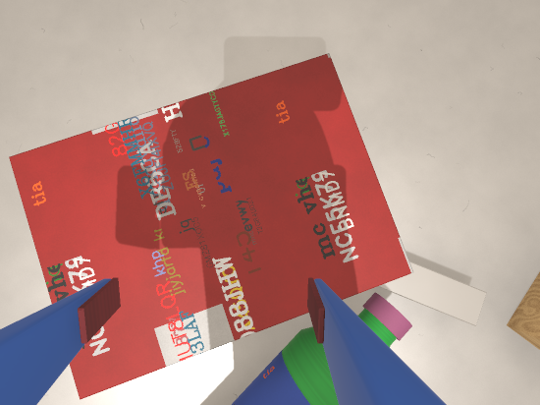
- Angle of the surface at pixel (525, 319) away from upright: 0 degrees
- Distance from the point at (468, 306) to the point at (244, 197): 19.0 centimeters
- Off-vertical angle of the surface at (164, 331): 90 degrees
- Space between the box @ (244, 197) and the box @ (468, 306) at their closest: 0.4 centimeters
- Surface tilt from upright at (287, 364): 18 degrees
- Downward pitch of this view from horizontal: 86 degrees
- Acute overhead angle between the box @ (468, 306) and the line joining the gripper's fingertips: 22 degrees
